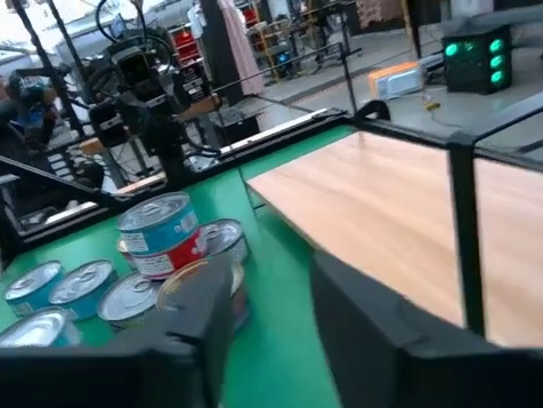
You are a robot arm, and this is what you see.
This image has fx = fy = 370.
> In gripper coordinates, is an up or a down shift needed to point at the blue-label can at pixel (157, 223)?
Down.
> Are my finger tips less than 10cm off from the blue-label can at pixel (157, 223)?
Nope.
